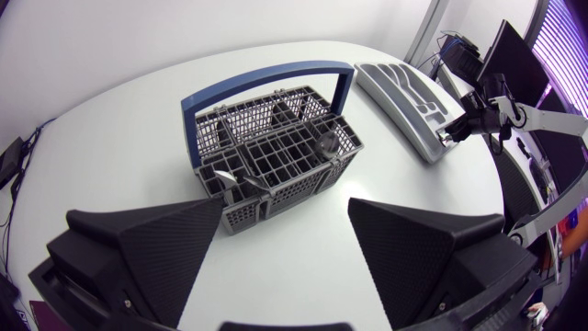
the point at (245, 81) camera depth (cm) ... 18
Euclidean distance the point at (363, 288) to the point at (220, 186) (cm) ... 27
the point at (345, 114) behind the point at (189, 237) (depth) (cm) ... 43
